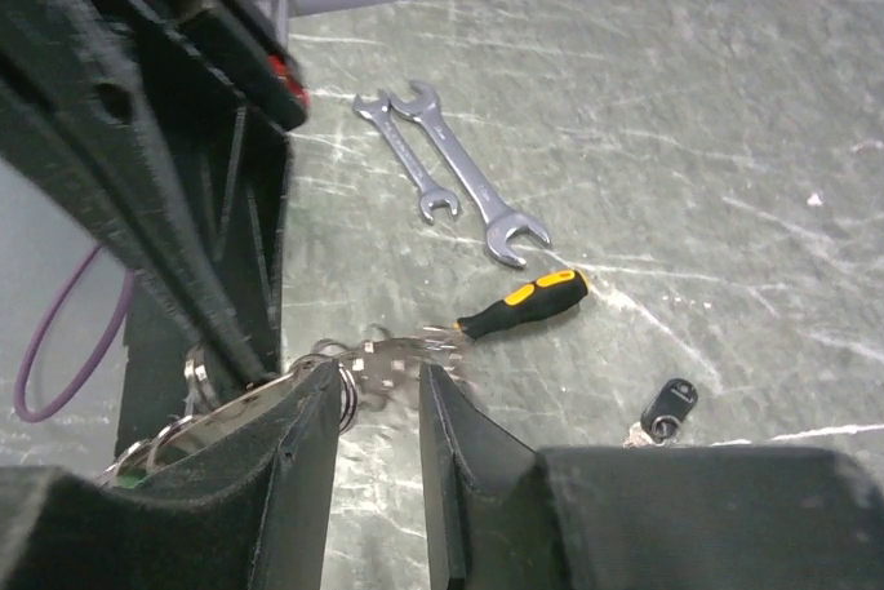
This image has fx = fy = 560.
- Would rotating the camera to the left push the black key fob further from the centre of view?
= yes
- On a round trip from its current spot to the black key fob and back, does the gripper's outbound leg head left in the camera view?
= no
